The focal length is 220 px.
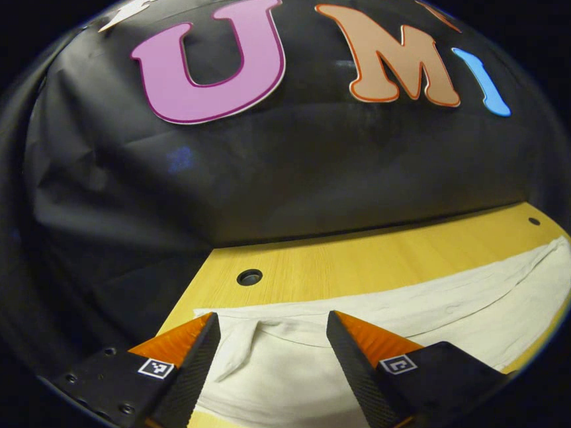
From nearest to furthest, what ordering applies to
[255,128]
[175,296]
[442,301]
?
[442,301] → [255,128] → [175,296]

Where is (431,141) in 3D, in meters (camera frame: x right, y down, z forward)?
(0.303, -0.174, 0.339)

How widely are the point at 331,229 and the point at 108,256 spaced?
1.888ft

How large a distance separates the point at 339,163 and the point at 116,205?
50.1 cm

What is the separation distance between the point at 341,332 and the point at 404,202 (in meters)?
0.387

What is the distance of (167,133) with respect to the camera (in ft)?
1.109

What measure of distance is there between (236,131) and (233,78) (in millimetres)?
115

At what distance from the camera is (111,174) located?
35.2 cm

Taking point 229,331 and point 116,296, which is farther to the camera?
point 116,296

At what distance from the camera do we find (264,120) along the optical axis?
0.337 meters

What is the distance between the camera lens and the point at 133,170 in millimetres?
364

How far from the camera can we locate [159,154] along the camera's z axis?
358mm

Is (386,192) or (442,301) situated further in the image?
(386,192)

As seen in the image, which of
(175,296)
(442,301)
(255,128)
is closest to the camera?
(442,301)

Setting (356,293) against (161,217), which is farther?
(161,217)

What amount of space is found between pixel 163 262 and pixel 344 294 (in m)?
0.443

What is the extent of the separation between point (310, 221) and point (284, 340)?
278 mm

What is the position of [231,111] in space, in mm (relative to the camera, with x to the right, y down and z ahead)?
(-90, -206, 324)

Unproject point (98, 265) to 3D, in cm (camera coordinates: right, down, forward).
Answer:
(-51.2, 15.4, 39.8)

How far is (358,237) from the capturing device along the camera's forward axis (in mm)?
458

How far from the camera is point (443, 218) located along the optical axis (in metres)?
0.430

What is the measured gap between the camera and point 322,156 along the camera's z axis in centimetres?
37.2

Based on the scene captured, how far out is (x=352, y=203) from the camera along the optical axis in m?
0.417
